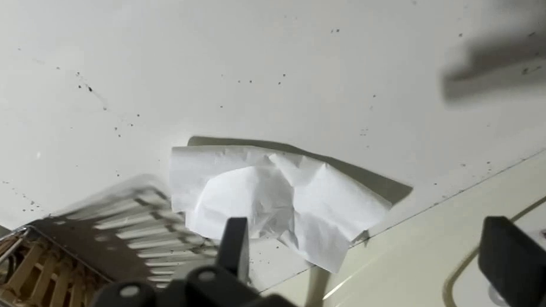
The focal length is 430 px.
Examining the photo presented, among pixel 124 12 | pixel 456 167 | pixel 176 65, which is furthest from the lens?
pixel 456 167

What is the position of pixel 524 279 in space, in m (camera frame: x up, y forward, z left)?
(-0.038, 0.129, -0.077)

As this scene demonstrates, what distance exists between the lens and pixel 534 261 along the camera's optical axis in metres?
0.123

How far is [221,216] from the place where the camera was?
37.1 centimetres

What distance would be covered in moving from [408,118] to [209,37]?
0.472 ft

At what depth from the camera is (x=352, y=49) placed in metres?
0.269

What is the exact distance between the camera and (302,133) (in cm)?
31.1

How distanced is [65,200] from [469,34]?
32.0 cm

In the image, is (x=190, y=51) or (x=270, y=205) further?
(x=270, y=205)

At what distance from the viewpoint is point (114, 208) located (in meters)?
0.363

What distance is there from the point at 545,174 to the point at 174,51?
0.273 m

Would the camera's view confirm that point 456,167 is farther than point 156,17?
Yes

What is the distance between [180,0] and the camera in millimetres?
250

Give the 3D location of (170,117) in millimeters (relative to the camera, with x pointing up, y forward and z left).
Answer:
(25, 303, 70)

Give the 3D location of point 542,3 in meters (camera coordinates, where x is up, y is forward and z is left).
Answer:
(0.085, 0.247, -0.153)

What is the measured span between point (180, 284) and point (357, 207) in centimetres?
25.7

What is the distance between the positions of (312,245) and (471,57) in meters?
0.202

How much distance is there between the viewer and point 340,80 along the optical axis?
0.926 feet

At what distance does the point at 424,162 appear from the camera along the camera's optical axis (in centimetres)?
32.6

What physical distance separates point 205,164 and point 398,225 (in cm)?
17.4

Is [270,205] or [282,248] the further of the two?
[282,248]

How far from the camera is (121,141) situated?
0.317 metres

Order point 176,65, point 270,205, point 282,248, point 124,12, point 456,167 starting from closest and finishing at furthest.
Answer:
point 124,12 → point 176,65 → point 456,167 → point 270,205 → point 282,248
